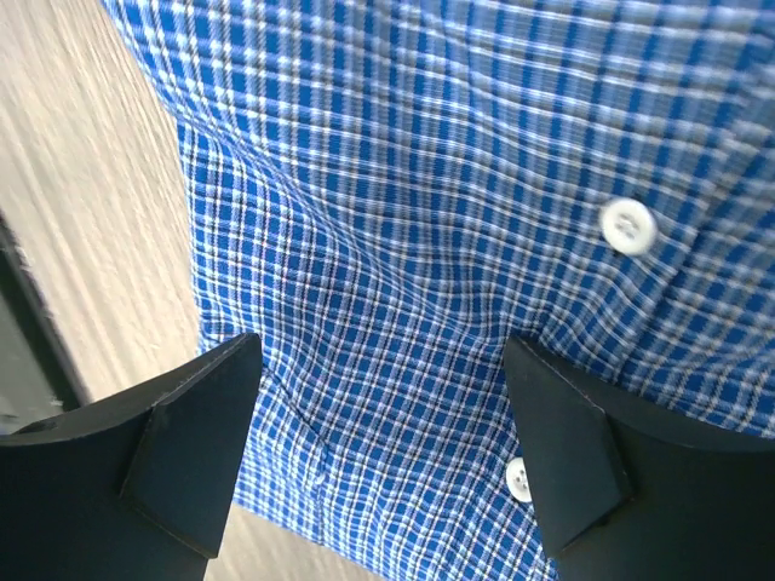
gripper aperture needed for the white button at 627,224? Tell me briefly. 1.3 centimetres, roughly.
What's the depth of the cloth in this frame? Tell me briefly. It's about 11.9 centimetres away.
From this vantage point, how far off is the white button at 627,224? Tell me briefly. The white button at 627,224 sits about 10.1 centimetres away.
